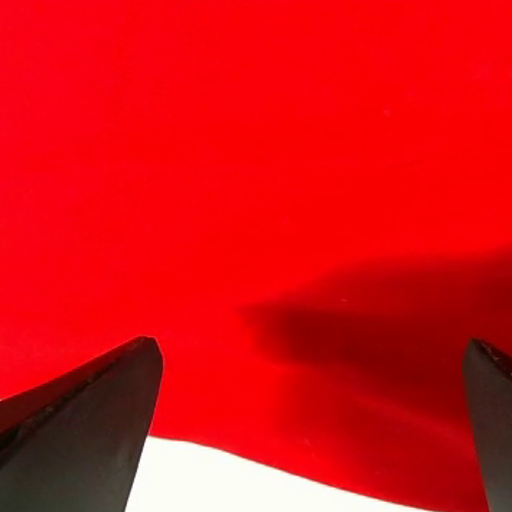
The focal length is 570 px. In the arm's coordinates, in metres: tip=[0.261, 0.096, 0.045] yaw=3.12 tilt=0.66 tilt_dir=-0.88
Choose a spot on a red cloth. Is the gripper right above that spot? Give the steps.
Red cloth: at (310, 160)
Where the gripper would land: (362, 305)
Error right in the picture: about -0.017 m
Error up in the picture: about 0.043 m
Picture right, in the arm's axes = (cos(yaw), sin(yaw)) = (cos(3.12), sin(3.12)) = (-1.000, 0.022)
Picture up, in the arm's axes = (-sin(yaw), cos(yaw)) = (-0.022, -1.000)
Move = error right * picture right + error up * picture up = -0.017 * (-1.000, 0.022) + 0.043 * (-0.022, -1.000) = (0.016, -0.043) m
Target = tip + move = (0.261, 0.096) + (0.016, -0.043) = (0.277, 0.053) m
Length of the move = sqrt(0.016^2 + (-0.043)^2) = 0.046 m
Lined up (within 0.02 m)? 0.046 >= 0.02, so no
